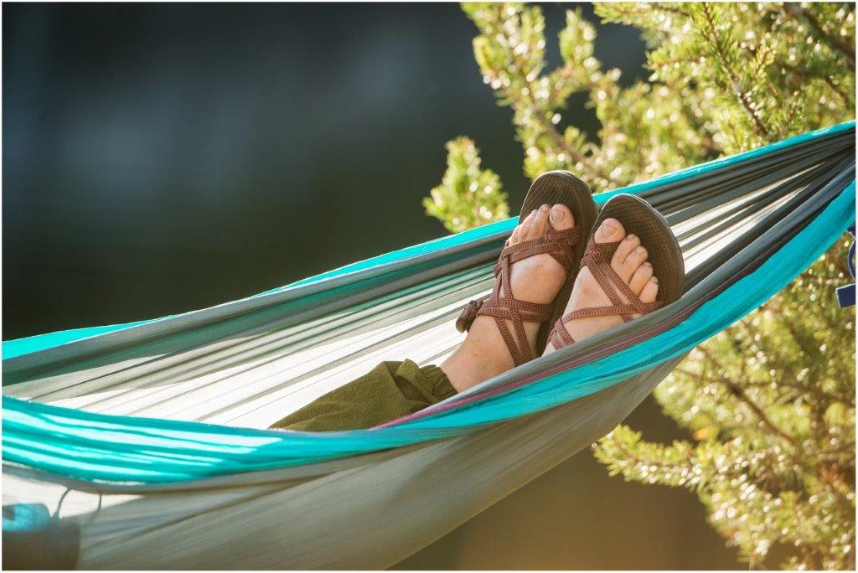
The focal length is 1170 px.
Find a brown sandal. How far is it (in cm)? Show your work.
Location: (524, 250)
Endpoints: (507, 348), (577, 178)
Size in the image = sqrt((577 - 507)**2 + (348 - 178)**2) = 184 px
Real size ~ 22.0 cm
Distance from the camera = focal length * real size / size in the image = 1170 * 22.0 / 184 = 139.9 cm
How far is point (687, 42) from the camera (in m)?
1.55
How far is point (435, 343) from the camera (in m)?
1.42
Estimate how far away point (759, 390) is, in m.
1.71
